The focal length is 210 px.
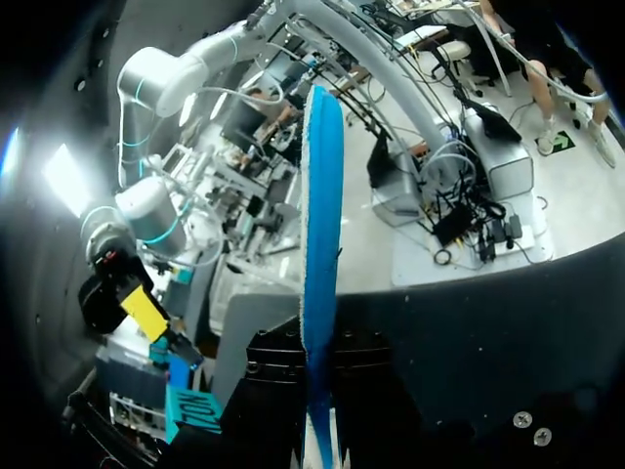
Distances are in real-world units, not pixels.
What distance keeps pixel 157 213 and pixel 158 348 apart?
174.2 cm

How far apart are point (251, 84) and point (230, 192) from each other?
3.238m

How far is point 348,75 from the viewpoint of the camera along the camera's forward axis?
45.6cm

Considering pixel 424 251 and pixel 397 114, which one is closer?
pixel 424 251

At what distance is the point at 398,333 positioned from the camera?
7.45 inches

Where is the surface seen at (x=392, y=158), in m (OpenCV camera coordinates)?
(0.361, -0.429, 0.955)

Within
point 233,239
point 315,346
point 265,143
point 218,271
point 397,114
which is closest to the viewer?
point 315,346

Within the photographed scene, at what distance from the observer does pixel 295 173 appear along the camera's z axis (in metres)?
2.077

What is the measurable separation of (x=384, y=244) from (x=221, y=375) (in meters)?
1.053

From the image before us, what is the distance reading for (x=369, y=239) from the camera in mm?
1296

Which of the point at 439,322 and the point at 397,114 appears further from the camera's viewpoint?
the point at 397,114

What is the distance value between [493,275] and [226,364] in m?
0.624

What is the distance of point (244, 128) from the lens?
183.8cm

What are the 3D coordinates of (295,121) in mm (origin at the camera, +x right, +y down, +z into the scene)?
(-295, -1355, 2019)

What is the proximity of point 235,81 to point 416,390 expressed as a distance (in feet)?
23.421

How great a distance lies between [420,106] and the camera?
59.3cm

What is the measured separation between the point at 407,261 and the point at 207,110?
265.23 inches

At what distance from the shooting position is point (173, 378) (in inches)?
34.43

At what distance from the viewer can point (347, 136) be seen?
2234mm

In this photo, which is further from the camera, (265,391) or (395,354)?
(395,354)

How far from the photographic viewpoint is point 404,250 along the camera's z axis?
0.971 m

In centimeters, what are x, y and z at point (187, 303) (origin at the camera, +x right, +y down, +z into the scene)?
(-134.2, 61.1, 169.4)

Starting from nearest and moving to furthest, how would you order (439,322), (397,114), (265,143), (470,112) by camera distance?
1. (439,322)
2. (470,112)
3. (397,114)
4. (265,143)
